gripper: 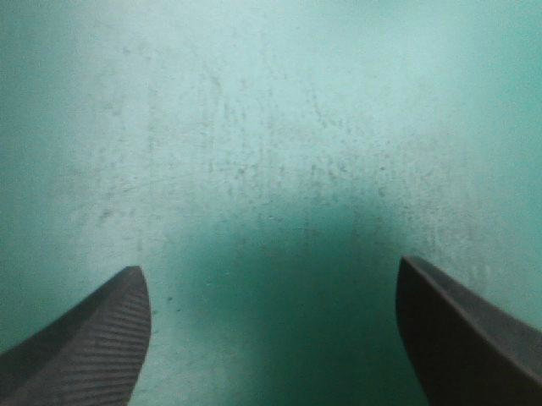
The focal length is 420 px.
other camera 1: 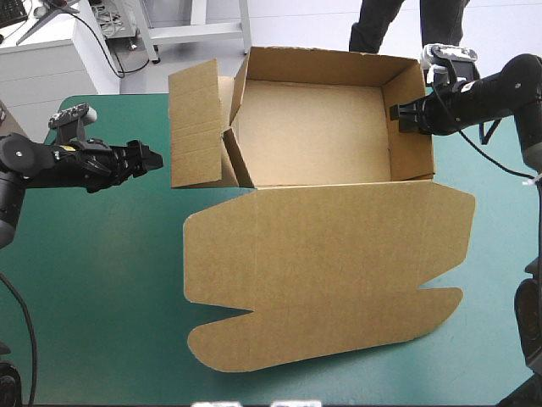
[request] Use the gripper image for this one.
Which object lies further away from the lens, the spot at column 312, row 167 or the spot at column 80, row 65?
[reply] The spot at column 312, row 167
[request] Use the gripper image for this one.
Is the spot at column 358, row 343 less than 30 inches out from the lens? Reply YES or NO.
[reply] YES
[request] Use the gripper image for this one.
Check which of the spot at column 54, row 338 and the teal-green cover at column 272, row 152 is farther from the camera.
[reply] The teal-green cover at column 272, row 152
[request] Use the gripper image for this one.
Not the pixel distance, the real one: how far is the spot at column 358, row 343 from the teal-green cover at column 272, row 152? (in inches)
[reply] 6.9 inches
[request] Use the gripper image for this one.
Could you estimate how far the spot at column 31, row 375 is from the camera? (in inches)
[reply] 2.7 inches
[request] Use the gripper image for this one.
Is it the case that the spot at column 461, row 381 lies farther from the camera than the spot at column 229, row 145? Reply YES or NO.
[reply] NO
